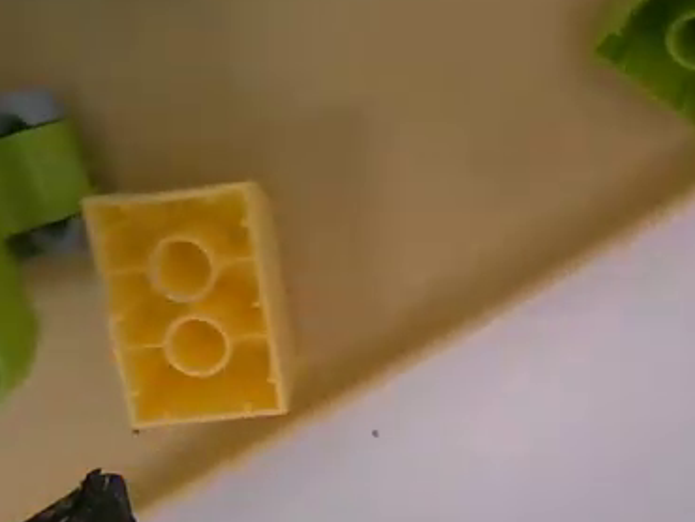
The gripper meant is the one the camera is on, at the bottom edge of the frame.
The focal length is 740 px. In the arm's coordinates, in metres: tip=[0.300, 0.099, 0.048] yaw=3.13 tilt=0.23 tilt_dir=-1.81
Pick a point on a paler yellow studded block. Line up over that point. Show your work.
Paler yellow studded block: pixel (186, 260)
Where the gripper would land: (409, 318)
Gap right in the picture ~ -0.045 m
Gap up in the picture ~ 0.019 m
Picture right, in the arm's axes = (cos(yaw), sin(yaw)) = (cos(3.13), sin(3.13)) = (-1.000, 0.012)
Picture up, in the arm's axes = (-sin(yaw), cos(yaw)) = (-0.012, -1.000)
Move = gap right * picture right + gap up * picture up = -0.045 * (-1.000, 0.012) + 0.019 * (-0.012, -1.000) = (0.045, -0.020) m
Goal = tip + move = (0.300, 0.099) + (0.045, -0.020) = (0.345, 0.079) m
Distance to move = sqrt(0.045**2 + (-0.020)**2) = 0.049 m
Lined up to begin with (within 0.02 m)? 0.049 >= 0.02, so no
